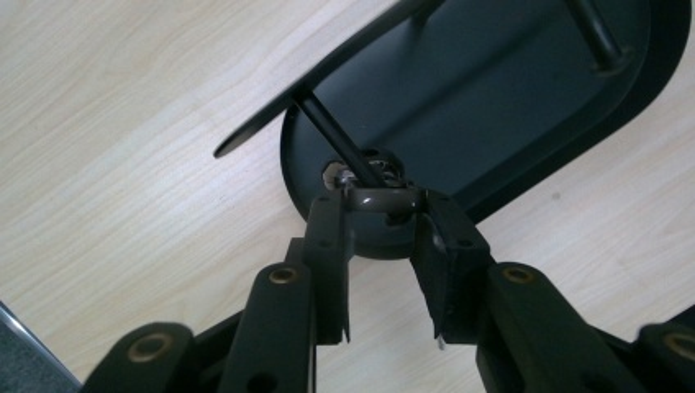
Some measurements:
> How far does the surface at x=448, y=149 sit from the surface at x=415, y=307 in inches? A rough figure will do.
5
> Tell me the distance between the camera and the surface at x=553, y=85. In inches, please. A rough figure will do.
10
> If I'm looking through this camera, how far away is the surface at x=415, y=307 in inches? A rough figure will do.
11
> Distance of the surface at x=448, y=149 from the lens in inches? A rough figure will do.
11
> How much distance separates the camera from the surface at x=517, y=259 in inches? A rough figure will do.
11
> What's the as-the-crow-flies distance from the surface at x=135, y=179 to the surface at x=518, y=17 in inches? A rough figure will do.
12
